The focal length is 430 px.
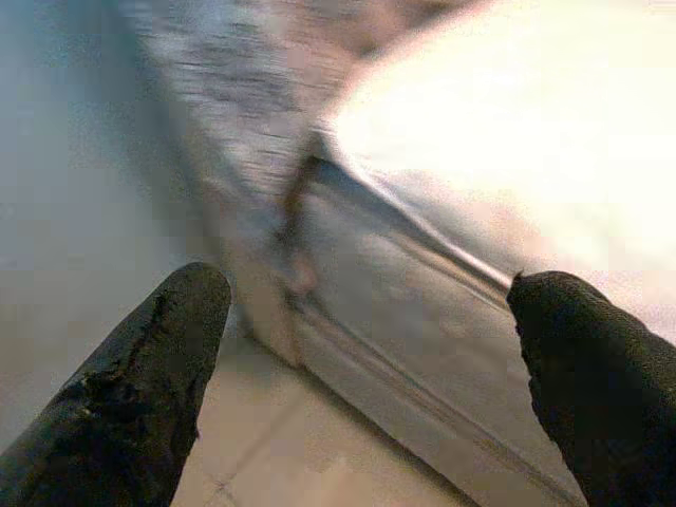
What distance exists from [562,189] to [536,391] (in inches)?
12.61

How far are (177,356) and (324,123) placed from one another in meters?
0.350

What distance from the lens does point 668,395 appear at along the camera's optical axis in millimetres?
60

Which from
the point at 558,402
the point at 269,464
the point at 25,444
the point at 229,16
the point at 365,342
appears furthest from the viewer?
the point at 269,464

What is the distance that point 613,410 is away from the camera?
0.221 feet

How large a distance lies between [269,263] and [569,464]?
1.550 ft

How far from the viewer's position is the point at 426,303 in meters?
0.442

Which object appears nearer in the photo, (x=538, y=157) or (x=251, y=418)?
(x=538, y=157)

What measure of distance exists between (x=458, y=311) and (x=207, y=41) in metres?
0.323

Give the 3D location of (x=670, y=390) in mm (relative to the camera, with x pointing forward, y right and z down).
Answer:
(61, 48, 20)

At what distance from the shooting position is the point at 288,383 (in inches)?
33.93

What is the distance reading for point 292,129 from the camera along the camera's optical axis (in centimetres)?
38.2

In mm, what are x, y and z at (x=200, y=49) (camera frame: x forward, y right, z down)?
(335, -107, -157)

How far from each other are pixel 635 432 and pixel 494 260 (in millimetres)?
322

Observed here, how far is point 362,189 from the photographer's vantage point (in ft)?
1.367

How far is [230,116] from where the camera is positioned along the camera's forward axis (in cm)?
36.3

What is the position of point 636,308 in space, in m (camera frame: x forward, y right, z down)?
(0.323, 0.227, 0.045)

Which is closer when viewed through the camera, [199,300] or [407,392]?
[199,300]

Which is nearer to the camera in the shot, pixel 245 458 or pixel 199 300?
pixel 199 300

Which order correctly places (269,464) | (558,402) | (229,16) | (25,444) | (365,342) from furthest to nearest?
1. (269,464)
2. (365,342)
3. (229,16)
4. (558,402)
5. (25,444)

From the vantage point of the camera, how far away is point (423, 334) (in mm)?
478

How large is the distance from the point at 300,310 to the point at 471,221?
1.143 ft

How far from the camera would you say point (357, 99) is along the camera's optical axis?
43.4 centimetres
